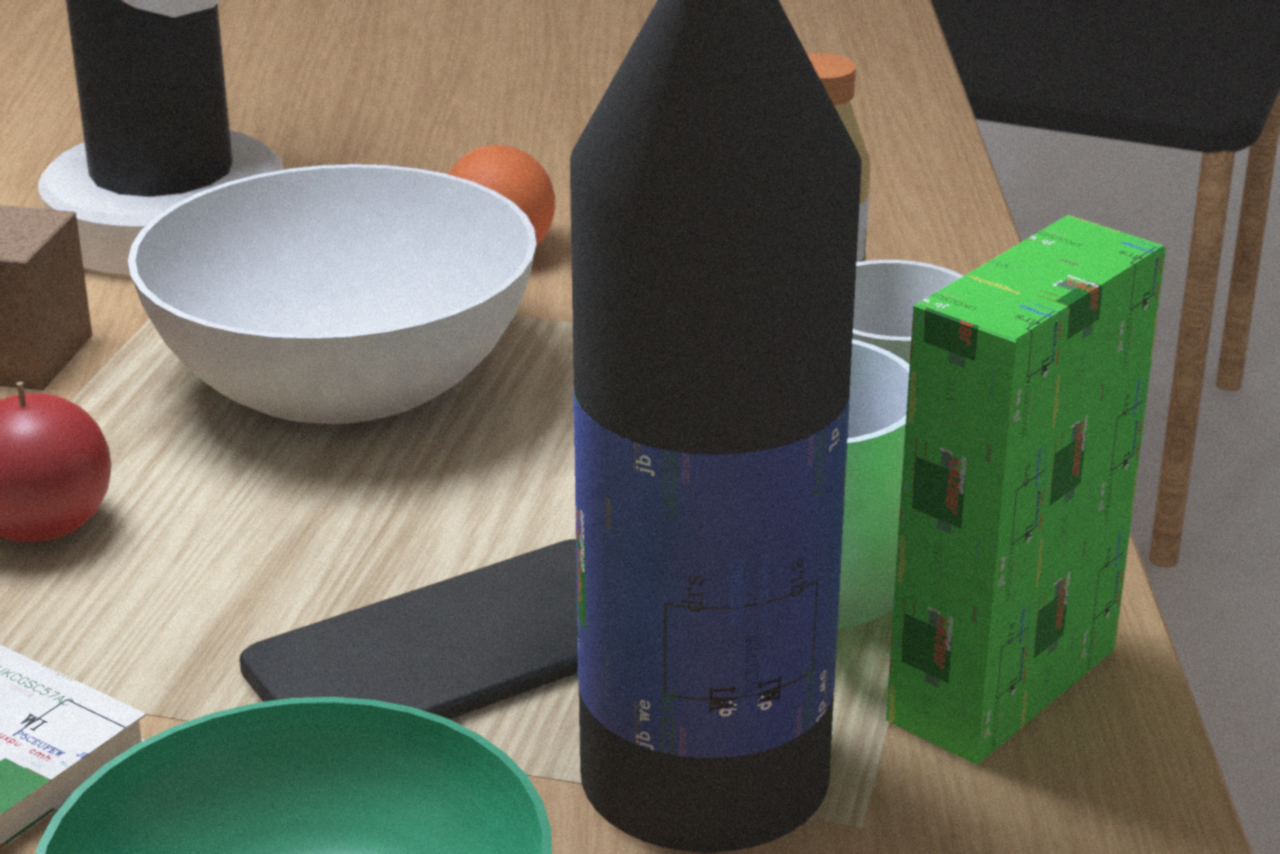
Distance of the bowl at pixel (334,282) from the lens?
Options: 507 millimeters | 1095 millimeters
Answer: 1095 millimeters
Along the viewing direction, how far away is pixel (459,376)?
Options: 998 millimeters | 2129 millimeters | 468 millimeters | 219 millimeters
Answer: 998 millimeters
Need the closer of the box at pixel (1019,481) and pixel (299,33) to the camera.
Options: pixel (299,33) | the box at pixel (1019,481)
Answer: the box at pixel (1019,481)
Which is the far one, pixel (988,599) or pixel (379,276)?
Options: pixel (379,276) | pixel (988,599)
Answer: pixel (379,276)
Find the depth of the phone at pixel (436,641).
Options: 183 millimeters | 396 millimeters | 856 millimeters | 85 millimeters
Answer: 856 millimeters
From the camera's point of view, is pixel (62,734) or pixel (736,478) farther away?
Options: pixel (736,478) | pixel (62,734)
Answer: pixel (62,734)
